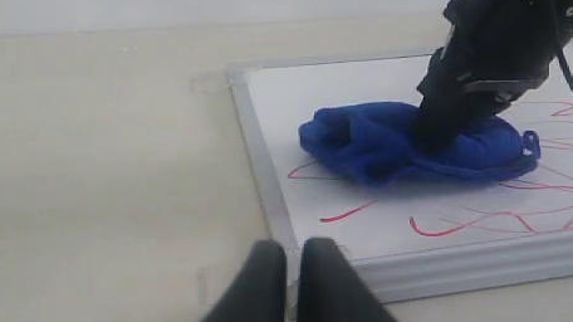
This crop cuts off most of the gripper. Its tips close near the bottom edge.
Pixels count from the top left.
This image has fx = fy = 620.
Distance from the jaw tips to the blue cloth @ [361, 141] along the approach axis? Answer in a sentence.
Counting only the direction the gripper points, the blue cloth @ [361, 141] is ahead of the jaw tips by 29.3 centimetres.
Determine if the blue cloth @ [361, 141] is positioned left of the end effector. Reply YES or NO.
NO
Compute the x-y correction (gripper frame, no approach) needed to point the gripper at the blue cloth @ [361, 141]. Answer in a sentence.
The in-plane displacement from the gripper axis to the blue cloth @ [361, 141] amounts to 4.3 centimetres to the right and 7.1 centimetres down.
